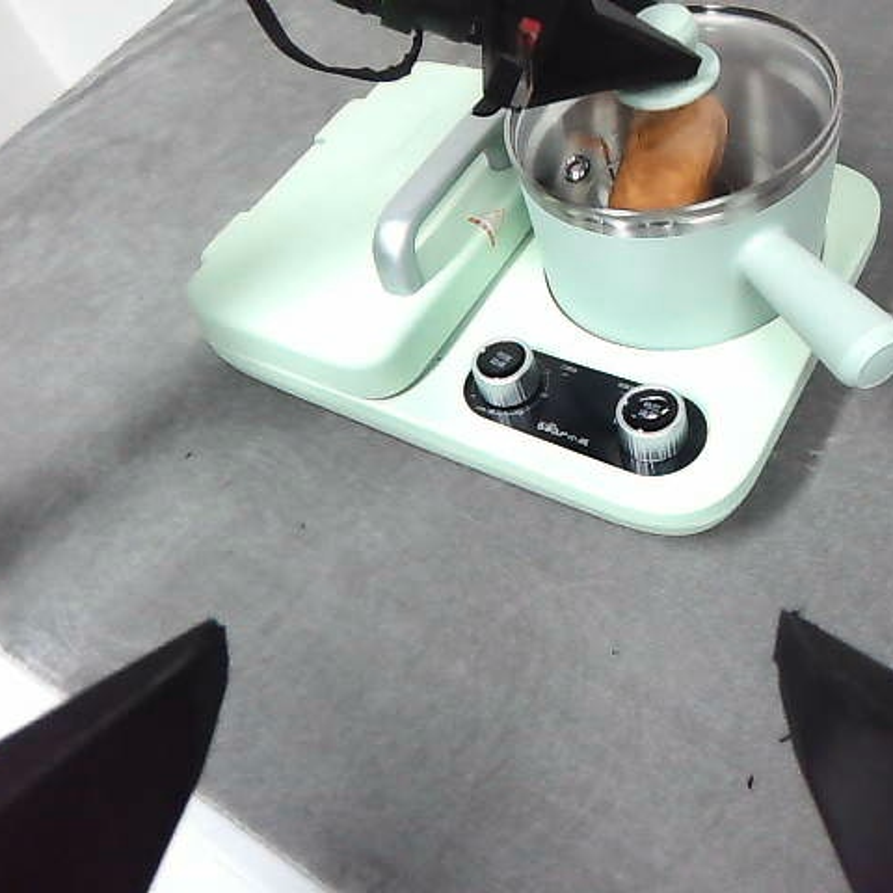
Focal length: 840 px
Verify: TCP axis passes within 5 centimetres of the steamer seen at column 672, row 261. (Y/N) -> N
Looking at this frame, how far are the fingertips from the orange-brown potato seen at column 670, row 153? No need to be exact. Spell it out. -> thirty-three centimetres
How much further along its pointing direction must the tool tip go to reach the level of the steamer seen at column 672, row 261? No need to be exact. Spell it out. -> twenty-eight centimetres
